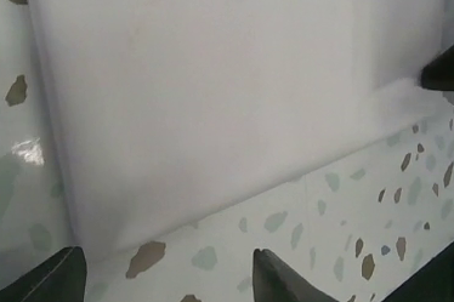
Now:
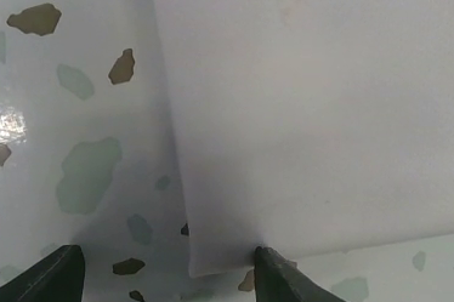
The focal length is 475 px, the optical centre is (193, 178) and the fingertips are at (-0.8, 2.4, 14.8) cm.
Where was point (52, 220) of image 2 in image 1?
out of view
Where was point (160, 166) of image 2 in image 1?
[53, 175]
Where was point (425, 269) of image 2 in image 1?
[248, 231]
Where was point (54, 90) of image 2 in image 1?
out of view
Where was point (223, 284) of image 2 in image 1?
[114, 275]
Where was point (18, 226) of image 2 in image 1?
out of view
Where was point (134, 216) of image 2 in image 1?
[34, 225]
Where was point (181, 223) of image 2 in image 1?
[74, 225]
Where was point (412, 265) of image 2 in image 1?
[239, 229]
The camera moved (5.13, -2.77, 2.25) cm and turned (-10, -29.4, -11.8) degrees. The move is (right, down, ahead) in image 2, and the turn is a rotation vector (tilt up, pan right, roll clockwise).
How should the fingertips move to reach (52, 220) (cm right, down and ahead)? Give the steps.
Match in image 1: out of view, so can't triangulate
Depth ≈ 14.5 cm
Right of the camera = (x − centre x) × depth / focal length = (52 − 193) × 14.5 / 475 = -4.3 cm
Down from the camera = (y − centre y) × depth / focal length = (220 − 178) × 14.5 / 475 = 1.3 cm
Offset = (right, down, depth) − fingertips = (-4.3, 1.3, 14.5) − (-0.8, 2.4, 14.8) = (-3.5, -1.1, -0.3) cm
Between the fingers? maybe
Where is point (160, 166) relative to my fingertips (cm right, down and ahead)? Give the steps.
Match in image 1: (53, 175)
Lens distortion: small
Without the rotation = (53, 175) rotated by (10, 29.4, 11.8) degrees = (314, 87)
Disparity in x = 314 − 160 = 154 px
Pixels from centre = 314 − 193 = 121 px
Depth = (focal length × move right − pixels from centre × move ahead) / disparity = (475 × 5.13 − 121 × 2.25) / 154 = (2436.75 − 272.25) / 154 = 2164.5 / 154 = 14.1 cm
Right of the camera = (x − centre x) × depth / focal length = (160 − 193) × 14.1 / 475 = -1.0 cm
Down from the camera = (y − centre y) × depth / focal length = (166 − 178) × 14.1 / 475 = -0.4 cm
Offset = (right, down, depth) − fingertips = (-1.0, -0.4, 14.1) − (-0.8, 2.4, 14.8) = (-0.2, -2.8, -0.7) cm
Between the fingers? no
